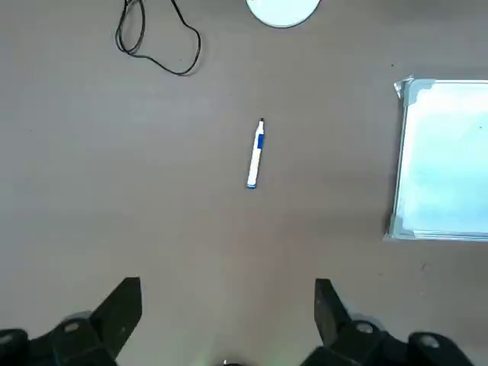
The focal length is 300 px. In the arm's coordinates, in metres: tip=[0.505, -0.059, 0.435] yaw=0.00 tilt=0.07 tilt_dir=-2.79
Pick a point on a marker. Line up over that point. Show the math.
Marker: at (255, 155)
Going straight down, the gripper lands at: (258, 180)
Gap right in the picture ≈ -0.005 m
Gap up in the picture ≈ 0.049 m
Picture right, in the arm's axes = (cos(yaw), sin(yaw)) = (cos(0.00), sin(0.00)) = (1.000, 0.000)
Picture up, in the arm's axes = (-sin(yaw), cos(yaw)) = (0.000, 1.000)
Move = gap right × picture right + gap up × picture up = -0.005 × (1.000, 0.000) + 0.049 × (0.000, 1.000) = (-0.005, 0.049) m
Goal = tip + move = (0.505, -0.059) + (-0.005, 0.049) = (0.500, -0.010) m
Distance to move = √((-0.005)² + 0.049²) = 0.049 m
Already lined up (within 0.02 m)? 0.049 ≥ 0.02, so no
